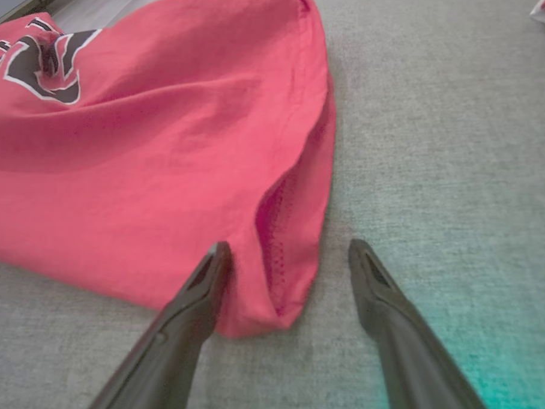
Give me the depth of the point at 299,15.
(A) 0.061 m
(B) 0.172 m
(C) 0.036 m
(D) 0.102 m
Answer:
(B) 0.172 m
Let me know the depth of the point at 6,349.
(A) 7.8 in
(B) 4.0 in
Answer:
(B) 4.0 in
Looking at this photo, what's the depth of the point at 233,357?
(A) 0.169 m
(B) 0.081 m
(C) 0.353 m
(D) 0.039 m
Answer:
(B) 0.081 m
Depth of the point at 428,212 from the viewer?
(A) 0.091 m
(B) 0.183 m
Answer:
(A) 0.091 m
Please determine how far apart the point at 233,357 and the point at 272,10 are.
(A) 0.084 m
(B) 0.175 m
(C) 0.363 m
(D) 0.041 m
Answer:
(B) 0.175 m
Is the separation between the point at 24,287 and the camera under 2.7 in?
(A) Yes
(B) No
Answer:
(B) No
